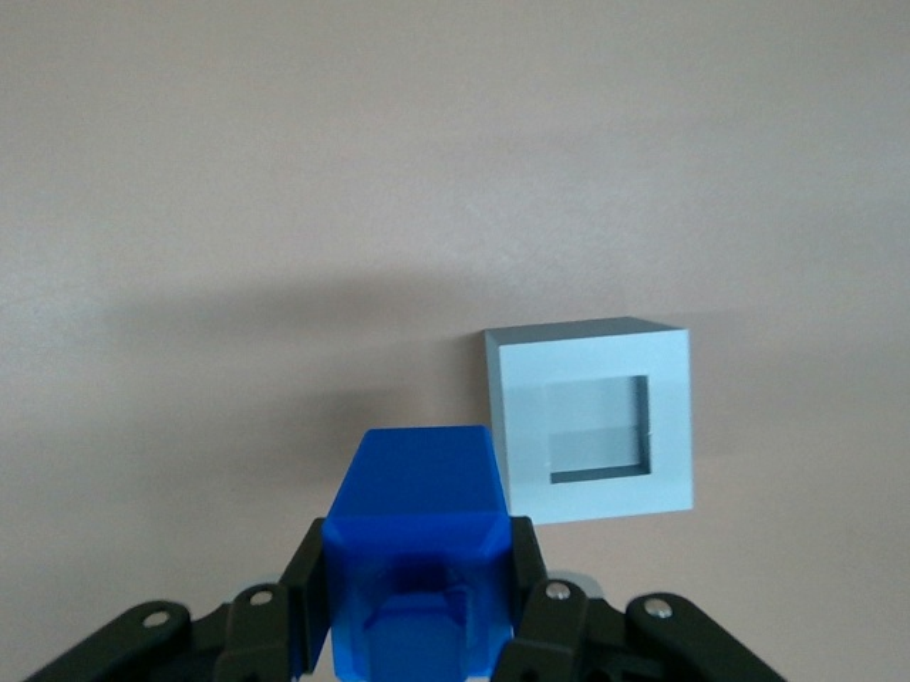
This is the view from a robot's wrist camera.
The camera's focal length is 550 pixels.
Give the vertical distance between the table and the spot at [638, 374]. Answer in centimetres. 7.8 cm
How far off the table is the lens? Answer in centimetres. 33.2 cm
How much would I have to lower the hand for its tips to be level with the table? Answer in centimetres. 18.5 cm
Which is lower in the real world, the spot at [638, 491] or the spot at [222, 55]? the spot at [222, 55]
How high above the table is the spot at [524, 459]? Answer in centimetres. 7.9 cm
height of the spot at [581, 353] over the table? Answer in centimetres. 7.7 cm
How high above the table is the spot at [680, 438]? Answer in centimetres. 8.0 cm
